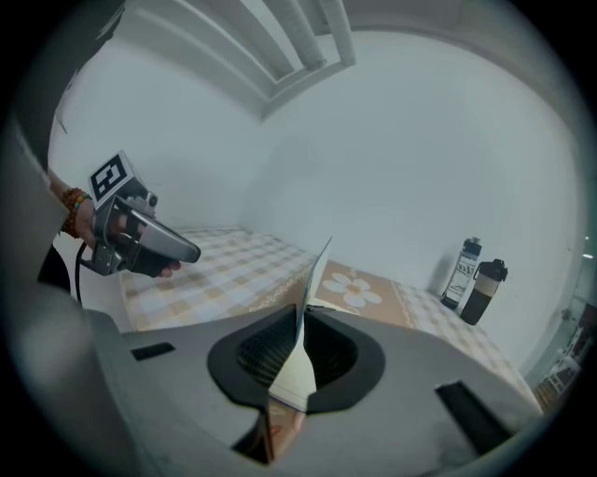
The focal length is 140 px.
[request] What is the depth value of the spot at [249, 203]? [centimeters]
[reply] Somewhere near 78.9 cm.
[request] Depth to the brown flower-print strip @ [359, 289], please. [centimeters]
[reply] Roughly 39.4 cm.
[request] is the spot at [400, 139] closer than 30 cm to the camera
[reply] nope
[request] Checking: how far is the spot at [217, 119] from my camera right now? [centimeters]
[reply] Somewhere near 51.6 cm.
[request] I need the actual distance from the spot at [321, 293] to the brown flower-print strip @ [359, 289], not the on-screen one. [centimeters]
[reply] I'd say 13.8 cm.
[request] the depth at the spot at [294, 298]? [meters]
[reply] The camera is 0.299 m from the spot at [294, 298].
